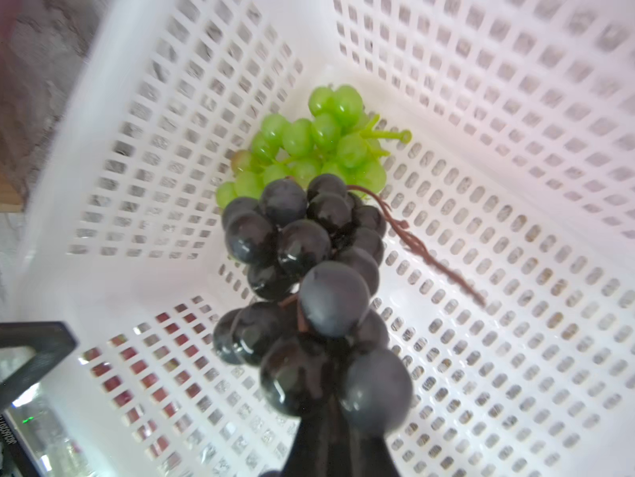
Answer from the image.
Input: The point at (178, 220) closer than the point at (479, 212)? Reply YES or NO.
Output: NO
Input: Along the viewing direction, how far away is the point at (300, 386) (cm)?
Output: 6.7 cm
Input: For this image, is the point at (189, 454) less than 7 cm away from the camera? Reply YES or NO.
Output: NO
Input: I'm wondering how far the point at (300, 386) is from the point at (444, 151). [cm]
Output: 16.0 cm
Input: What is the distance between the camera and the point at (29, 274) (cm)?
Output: 15.6 cm
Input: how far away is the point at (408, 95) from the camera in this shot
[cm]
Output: 16.7 cm
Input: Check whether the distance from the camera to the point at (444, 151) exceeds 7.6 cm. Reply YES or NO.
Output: YES
